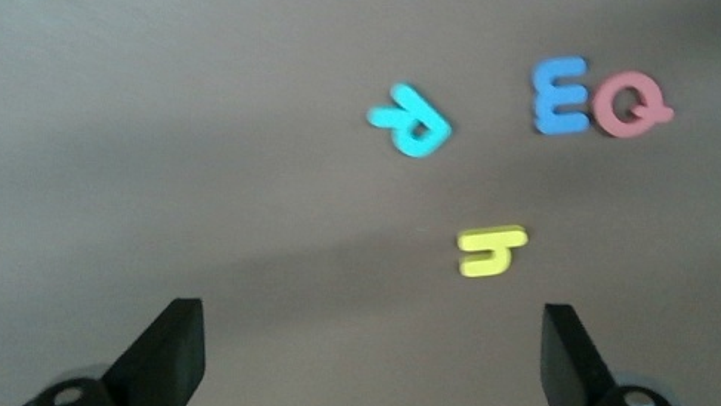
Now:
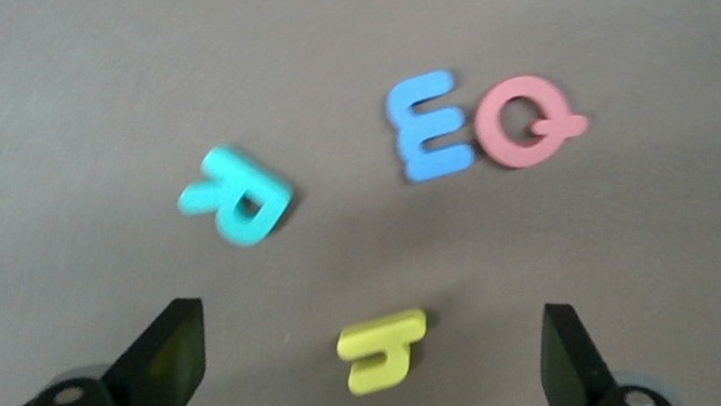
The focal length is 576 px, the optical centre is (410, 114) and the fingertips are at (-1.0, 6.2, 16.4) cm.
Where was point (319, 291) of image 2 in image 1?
[455, 198]
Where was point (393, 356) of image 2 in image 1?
[498, 254]
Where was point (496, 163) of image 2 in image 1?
[603, 131]
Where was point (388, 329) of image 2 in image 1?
[497, 235]
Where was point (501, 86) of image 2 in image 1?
[618, 77]
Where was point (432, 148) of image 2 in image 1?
[560, 112]
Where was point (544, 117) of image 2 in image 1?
[643, 104]
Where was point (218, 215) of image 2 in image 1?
[395, 132]
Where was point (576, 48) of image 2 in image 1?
[677, 58]
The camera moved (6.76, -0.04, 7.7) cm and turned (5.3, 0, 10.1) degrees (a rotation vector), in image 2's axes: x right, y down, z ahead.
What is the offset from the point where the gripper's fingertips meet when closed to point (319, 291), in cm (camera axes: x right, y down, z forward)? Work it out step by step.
Match in image 1: (455, 198)
Lens distortion: small
With the camera's turn undone = (455, 198) rotated by (-5.3, 0, -10.1) degrees = (475, 244)
Disparity in x = 475 - 319 = 156 px
Pixels from centre = 475 - 410 = 65 px
Depth = (focal length × move right - pixels from centre × move ahead) / disparity = (576 × 6.76 - 65 × 7.7) / 156 = (3893.76 - 500.5) / 156 = 3393.26 / 156 = 21.8 cm
Right of the camera = (x - centre x) × depth / focal length = (319 - 410) × 21.8 / 576 = -3.4 cm
Down from the camera = (y - centre y) × depth / focal length = (291 - 114) × 21.8 / 576 = 6.7 cm
From the fingertips = (right, down, depth) - fingertips = (-3.4, 6.7, 21.8) - (-1.0, 6.2, 16.4) = (-2.4, 0.5, 5.4) cm
Between the fingers? no
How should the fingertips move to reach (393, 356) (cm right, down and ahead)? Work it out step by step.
Match in image 1: (498, 254)
Lens distortion: small
With the camera's turn undone = (498, 254) rotated by (-5.3, 0, -10.1) degrees = (529, 293)
Disparity in x = 529 - 393 = 136 px
Pixels from centre = 529 - 410 = 119 px
Depth = (focal length × move right - pixels from centre × move ahead) / disparity = (576 × 6.76 - 119 × 7.7) / 136 = (3893.76 - 916.3) / 136 = 2977.46 / 136 = 21.9 cm
Right of the camera = (x - centre x) × depth / focal length = (393 - 410) × 21.9 / 576 = -0.6 cm
Down from the camera = (y - centre y) × depth / focal length = (356 - 114) × 21.9 / 576 = 9.2 cm
From the fingertips = (right, down, depth) - fingertips = (-0.6, 9.2, 21.9) - (-1.0, 6.2, 16.4) = (0.4, 3.0, 5.5) cm
Between the fingers? no
